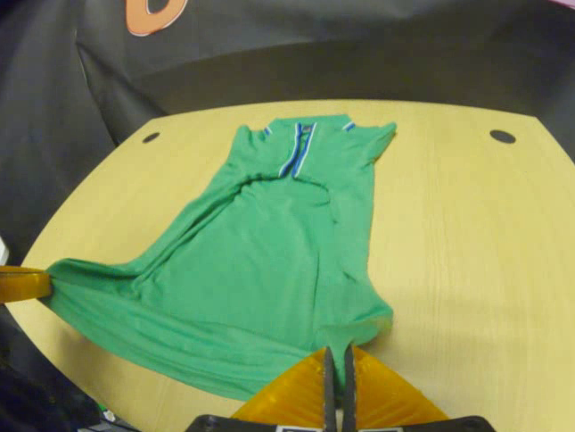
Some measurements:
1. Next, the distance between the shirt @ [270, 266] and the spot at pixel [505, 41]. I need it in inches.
24.6 inches
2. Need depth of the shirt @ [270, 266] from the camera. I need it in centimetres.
30.8 centimetres
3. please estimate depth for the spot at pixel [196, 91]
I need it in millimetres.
699 millimetres
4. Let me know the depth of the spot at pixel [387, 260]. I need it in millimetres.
288 millimetres
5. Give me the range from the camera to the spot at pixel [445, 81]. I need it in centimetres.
48.1 centimetres
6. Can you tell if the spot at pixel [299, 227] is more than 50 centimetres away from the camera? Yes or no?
No
